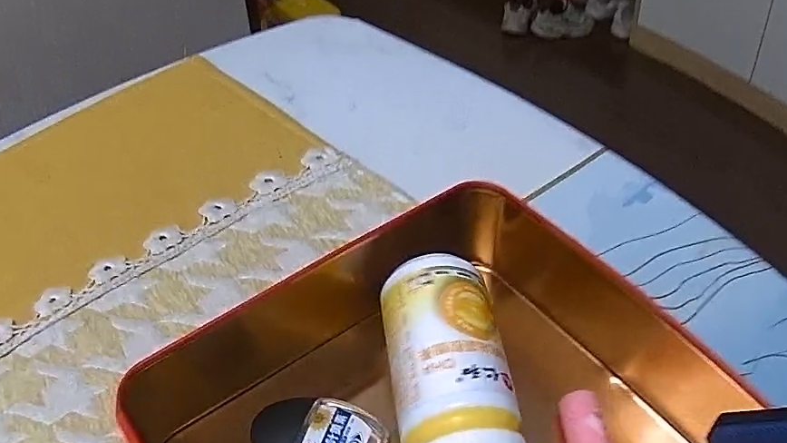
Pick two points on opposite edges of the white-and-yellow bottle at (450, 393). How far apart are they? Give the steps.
Physical size ≈ 4.1 cm
Opposite edges: (396, 403), (511, 383)
Apparent size = sqrt((511 - 396)^2 + (403 - 383)^2) = 117 px
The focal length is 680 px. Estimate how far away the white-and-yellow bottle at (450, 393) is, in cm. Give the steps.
Distance from the camera = focal length * physical size / apparent size = 680 * 4.1 / 117 = 23.8 cm
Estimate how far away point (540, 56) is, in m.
1.82
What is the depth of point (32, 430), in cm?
28.9
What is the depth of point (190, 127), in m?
0.42
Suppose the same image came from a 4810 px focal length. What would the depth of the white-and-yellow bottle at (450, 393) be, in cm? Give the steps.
Distance from the camera = focal length * physical size / apparent size = 4810 * 4.1 / 117 = 168.6 cm
